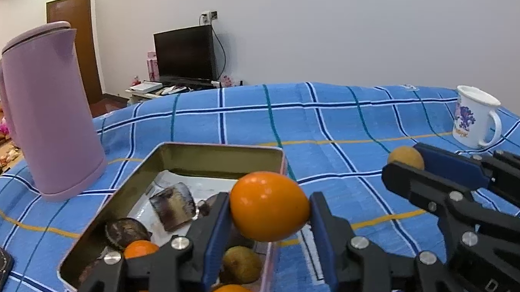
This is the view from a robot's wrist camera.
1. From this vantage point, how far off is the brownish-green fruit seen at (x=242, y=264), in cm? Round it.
The brownish-green fruit seen at (x=242, y=264) sits about 15 cm away.
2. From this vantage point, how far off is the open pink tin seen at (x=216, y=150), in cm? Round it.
The open pink tin seen at (x=216, y=150) sits about 26 cm away.
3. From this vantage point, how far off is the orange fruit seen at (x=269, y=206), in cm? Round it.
The orange fruit seen at (x=269, y=206) sits about 10 cm away.
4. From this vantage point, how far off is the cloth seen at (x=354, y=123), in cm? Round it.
The cloth seen at (x=354, y=123) sits about 37 cm away.
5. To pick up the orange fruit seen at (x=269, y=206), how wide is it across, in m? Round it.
Looks like 0.04 m.
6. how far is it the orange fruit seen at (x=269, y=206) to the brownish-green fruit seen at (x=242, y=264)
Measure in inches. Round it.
I get 3 in.
